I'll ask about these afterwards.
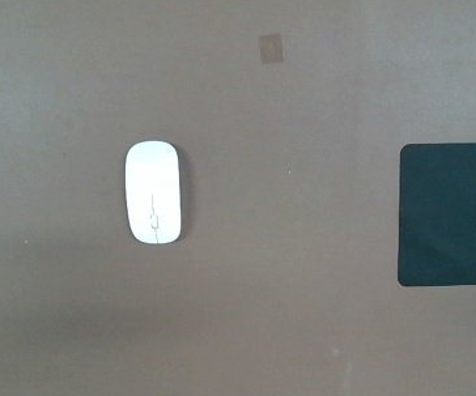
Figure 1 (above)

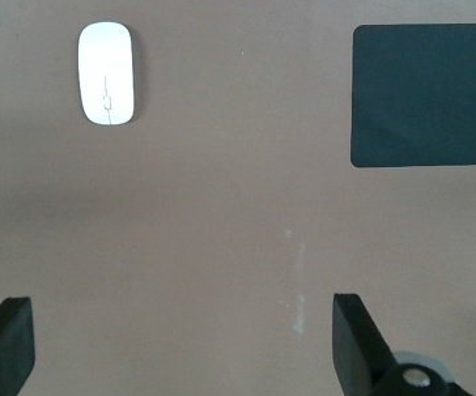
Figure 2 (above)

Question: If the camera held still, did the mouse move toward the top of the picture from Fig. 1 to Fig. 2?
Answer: Yes

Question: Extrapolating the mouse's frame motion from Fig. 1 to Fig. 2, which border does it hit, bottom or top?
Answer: Top

